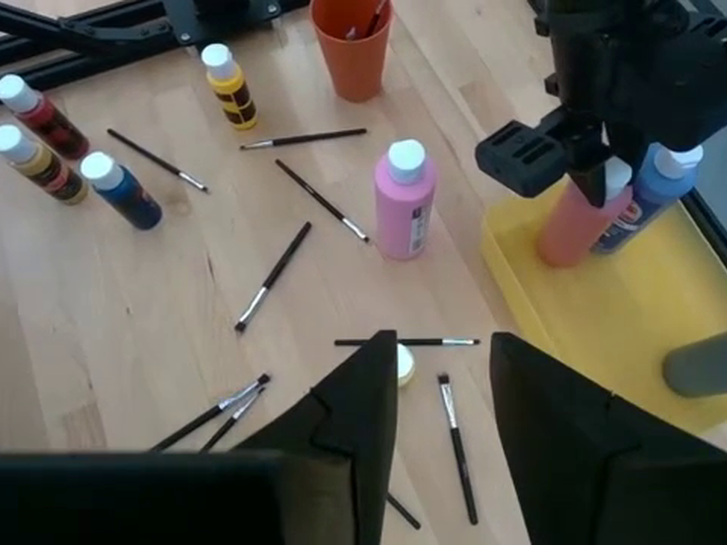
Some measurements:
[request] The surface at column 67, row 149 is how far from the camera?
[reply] 545mm
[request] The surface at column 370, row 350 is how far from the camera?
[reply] 93mm
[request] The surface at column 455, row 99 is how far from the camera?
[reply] 568mm
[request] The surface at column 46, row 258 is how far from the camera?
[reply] 527mm
